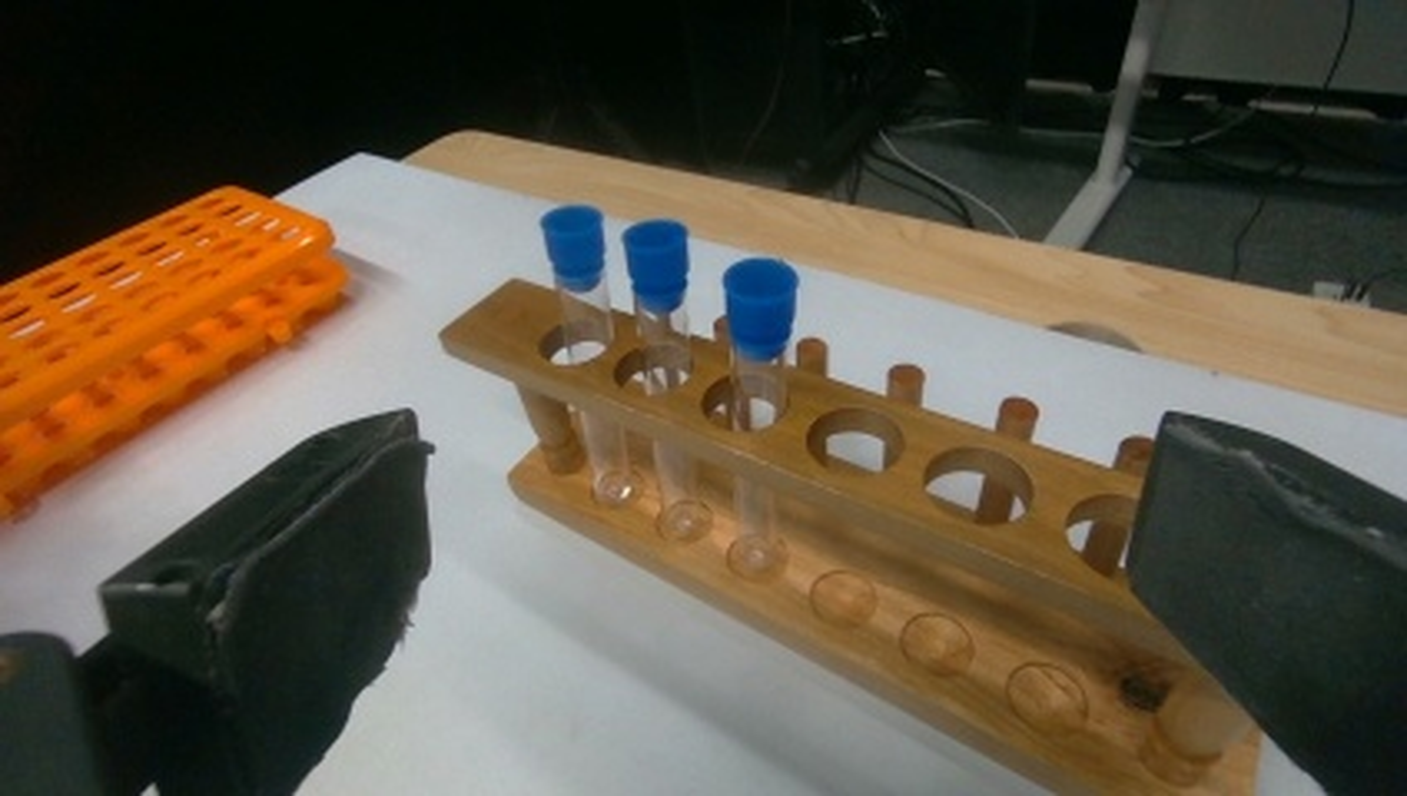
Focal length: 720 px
The real width of the blue cap at 758,280 is roughly 1.4 centimetres.
In the real world, the longest dimension of the blue cap at 758,280 is about 2.1 centimetres.
The orange rack at 137,320 and the wooden rack at 940,595 sit about 37.1 centimetres from each other.
The test tube at 572,237 sits 18.5 centimetres from the camera.
